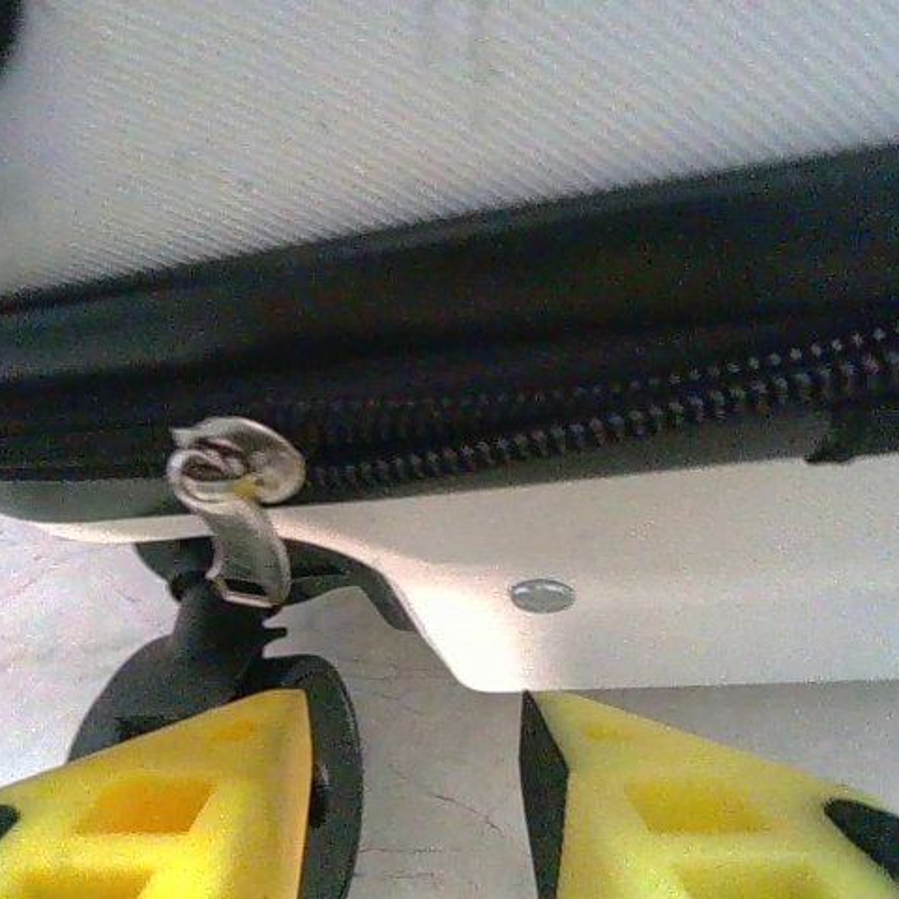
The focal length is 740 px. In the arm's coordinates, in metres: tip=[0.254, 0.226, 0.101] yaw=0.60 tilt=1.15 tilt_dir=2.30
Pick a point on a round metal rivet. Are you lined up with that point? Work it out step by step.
Round metal rivet: at (544, 596)
Going straight down, the gripper lands at: (533, 858)
Gap right in the picture ≈ 0.016 m
Gap up in the picture ≈ 0.025 m
Picture right, in the arm's axes = (cos(yaw), sin(yaw)) = (cos(0.60), sin(0.60)) = (0.825, 0.565)
Picture up, in the arm's axes = (-sin(yaw), cos(yaw)) = (-0.565, 0.825)
Move = gap right × picture right + gap up × picture up = 0.016 × (0.825, 0.565) + 0.025 × (-0.565, 0.825) = (-0.001, 0.030) m
Goal = tip + move = (0.254, 0.226) + (-0.001, 0.030) = (0.253, 0.256) m
Distance to move = √((-0.001)² + 0.030²) = 0.030 m
Lined up (within 0.02 m)? 0.030 ≥ 0.02, so no
